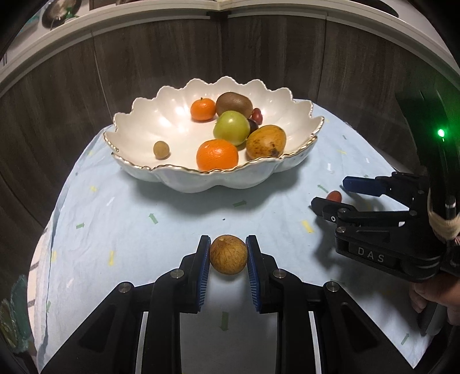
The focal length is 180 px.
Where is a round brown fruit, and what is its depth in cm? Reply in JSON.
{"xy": [228, 255], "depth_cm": 9.9}
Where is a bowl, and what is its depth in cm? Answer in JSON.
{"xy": [172, 175], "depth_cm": 11.9}
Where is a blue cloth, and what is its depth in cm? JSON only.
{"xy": [129, 230], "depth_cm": 15.7}
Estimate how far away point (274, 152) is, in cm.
18.2
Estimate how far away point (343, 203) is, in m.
0.131
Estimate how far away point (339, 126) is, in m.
0.291
